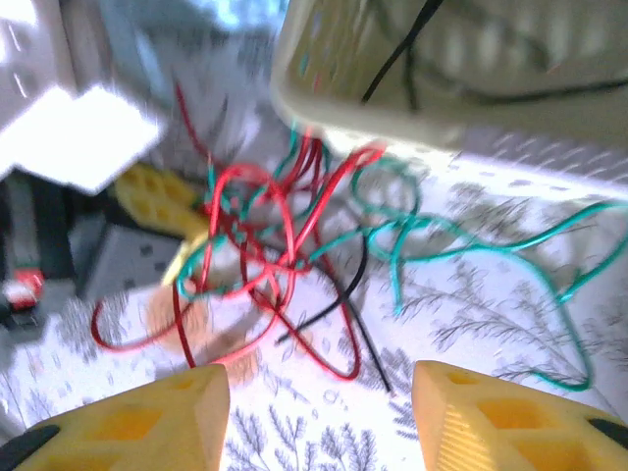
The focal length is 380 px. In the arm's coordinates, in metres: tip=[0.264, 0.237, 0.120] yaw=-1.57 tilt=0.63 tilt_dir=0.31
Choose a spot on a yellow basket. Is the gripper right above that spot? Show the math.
Yellow basket: pixel (483, 46)
Where the gripper would land: (364, 336)
Error right in the image ≈ 0.067 m
Error up in the image ≈ 0.144 m
Image right, in the arm's axes = (cos(yaw), sin(yaw)) = (cos(-1.57), sin(-1.57)) = (0.001, -1.000)
Image up, in the arm's axes = (-sin(yaw), cos(yaw)) = (1.000, 0.001)
Move = error right × image right + error up × image up = 0.067 × (0.001, -1.000) + 0.144 × (1.000, 0.001) = (0.144, -0.067) m
Goal = tip + move = (0.264, 0.237) + (0.144, -0.067) = (0.408, 0.170) m
Length of the move = √(0.144² + (-0.067)²) = 0.159 m
Lined up (within 0.02 m)? 0.159 ≥ 0.02, so no
